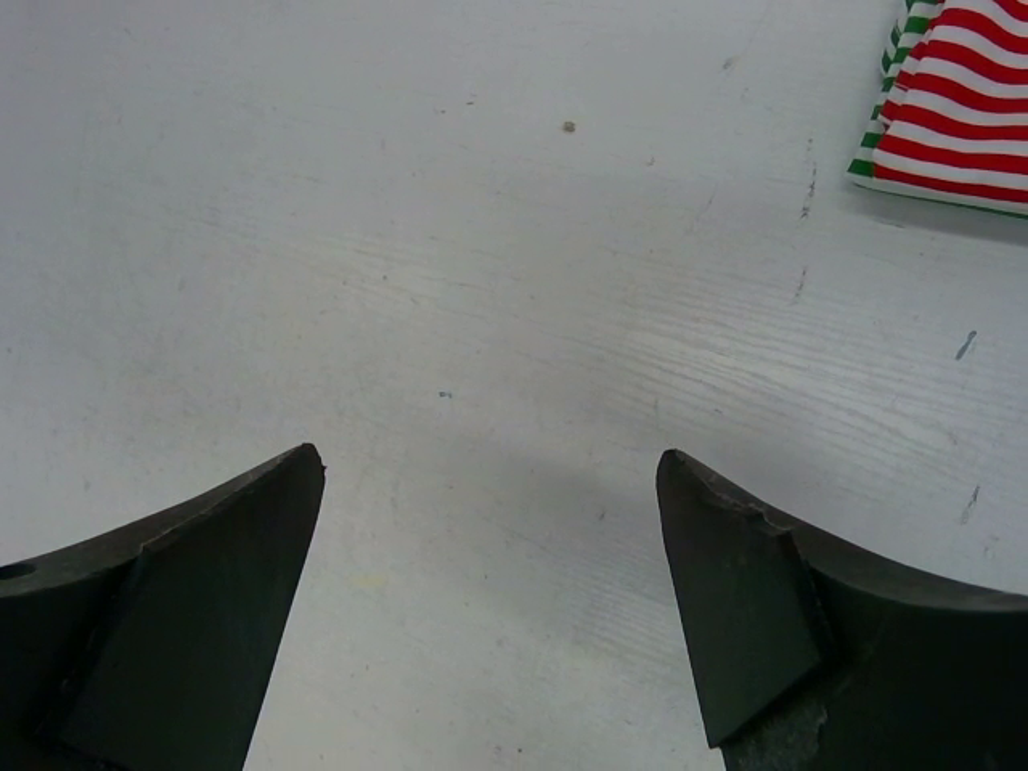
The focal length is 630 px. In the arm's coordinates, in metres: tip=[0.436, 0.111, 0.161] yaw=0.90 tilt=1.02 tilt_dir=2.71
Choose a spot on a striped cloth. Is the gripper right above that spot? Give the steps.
Striped cloth: pixel (948, 129)
Going straight down, the gripper lands at: (617, 459)
Error right in the picture: about 0.123 m
Error up in the picture: about 0.112 m
Picture right, in the arm's axes = (cos(yaw), sin(yaw)) = (cos(0.90), sin(0.90)) = (0.622, 0.783)
Picture up, in the arm's axes = (-sin(yaw), cos(yaw)) = (-0.783, 0.622)
Move = error right * picture right + error up * picture up = 0.123 * (0.622, 0.783) + 0.112 * (-0.783, 0.622) = (-0.011, 0.166) m
Goal = tip + move = (0.436, 0.111) + (-0.011, 0.166) = (0.425, 0.277) m
Distance to move = sqrt((-0.011)^2 + 0.166^2) = 0.166 m
Lined up (within 0.02 m)? 0.166 >= 0.02, so no
